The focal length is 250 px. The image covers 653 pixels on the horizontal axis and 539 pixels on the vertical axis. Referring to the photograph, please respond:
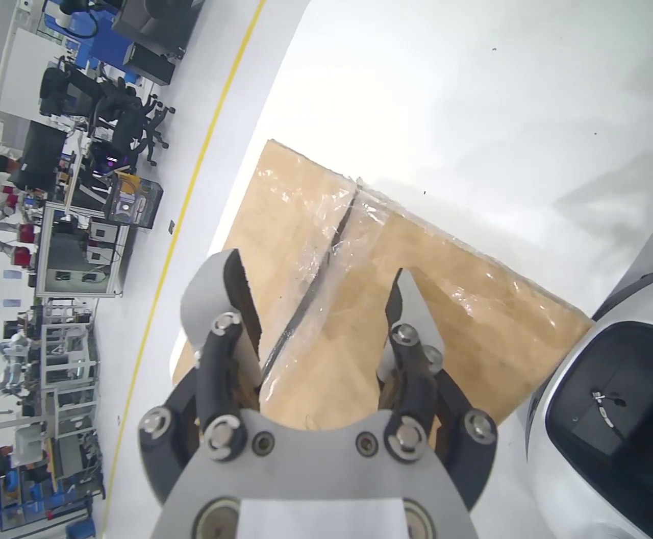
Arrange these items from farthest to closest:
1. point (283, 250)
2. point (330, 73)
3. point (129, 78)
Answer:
point (129, 78) > point (330, 73) > point (283, 250)

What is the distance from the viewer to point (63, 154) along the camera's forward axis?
2.551 metres

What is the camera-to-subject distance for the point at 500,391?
0.093m

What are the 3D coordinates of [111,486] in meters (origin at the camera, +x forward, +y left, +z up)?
(3.197, 3.032, -3.128)

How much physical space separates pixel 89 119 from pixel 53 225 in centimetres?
132.6

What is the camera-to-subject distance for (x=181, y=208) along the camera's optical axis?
2.191 m

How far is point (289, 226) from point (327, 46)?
411mm

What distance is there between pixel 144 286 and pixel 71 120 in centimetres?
252.4

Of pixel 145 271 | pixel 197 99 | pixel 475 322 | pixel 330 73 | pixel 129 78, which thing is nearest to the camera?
pixel 475 322

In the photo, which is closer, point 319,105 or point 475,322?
point 475,322

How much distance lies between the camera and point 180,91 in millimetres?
2533

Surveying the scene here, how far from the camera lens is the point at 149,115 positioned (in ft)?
9.297

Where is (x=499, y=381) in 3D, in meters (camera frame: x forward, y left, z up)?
(0.094, -0.072, -0.044)

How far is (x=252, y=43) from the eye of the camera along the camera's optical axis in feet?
5.639

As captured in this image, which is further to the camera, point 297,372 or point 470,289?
point 297,372

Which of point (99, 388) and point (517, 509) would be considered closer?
point (517, 509)

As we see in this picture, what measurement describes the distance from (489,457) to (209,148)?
2.350 meters

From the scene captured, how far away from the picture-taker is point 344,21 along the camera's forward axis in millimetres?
381

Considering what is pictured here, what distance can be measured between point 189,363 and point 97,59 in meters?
5.397

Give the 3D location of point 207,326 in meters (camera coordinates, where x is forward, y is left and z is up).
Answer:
(0.086, 0.040, -0.020)

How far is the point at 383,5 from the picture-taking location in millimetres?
338

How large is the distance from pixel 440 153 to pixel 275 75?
1710mm

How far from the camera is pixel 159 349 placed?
2277 mm
